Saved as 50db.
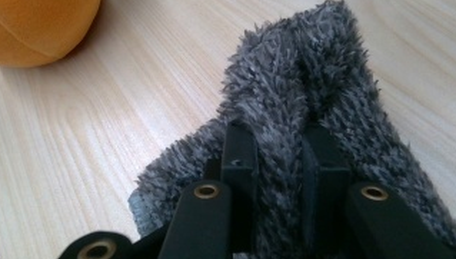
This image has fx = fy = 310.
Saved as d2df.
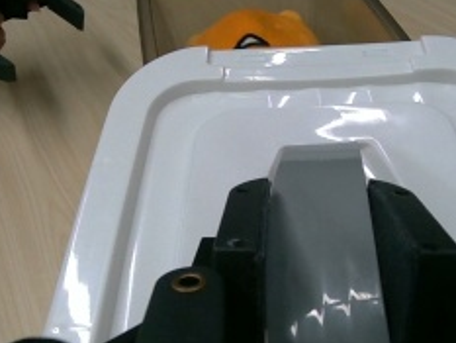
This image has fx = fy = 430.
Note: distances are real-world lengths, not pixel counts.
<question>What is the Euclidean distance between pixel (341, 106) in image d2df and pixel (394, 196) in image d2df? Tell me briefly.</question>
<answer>Roughly 93 millimeters.</answer>
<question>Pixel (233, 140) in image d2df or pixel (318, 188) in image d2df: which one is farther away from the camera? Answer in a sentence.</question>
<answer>Pixel (233, 140) in image d2df, it's more distant.</answer>
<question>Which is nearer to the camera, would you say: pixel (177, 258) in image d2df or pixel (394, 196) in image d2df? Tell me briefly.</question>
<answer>Closer: pixel (394, 196) in image d2df</answer>
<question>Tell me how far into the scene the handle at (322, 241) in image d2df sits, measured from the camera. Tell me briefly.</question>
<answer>Roughly 83 millimeters from the viewpoint.</answer>
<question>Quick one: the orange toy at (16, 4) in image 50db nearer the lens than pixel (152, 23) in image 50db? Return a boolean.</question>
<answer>True</answer>
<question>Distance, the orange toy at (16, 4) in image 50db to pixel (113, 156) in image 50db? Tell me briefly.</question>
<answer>~94 millimeters</answer>
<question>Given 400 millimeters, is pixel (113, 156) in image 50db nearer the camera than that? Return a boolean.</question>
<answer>True</answer>
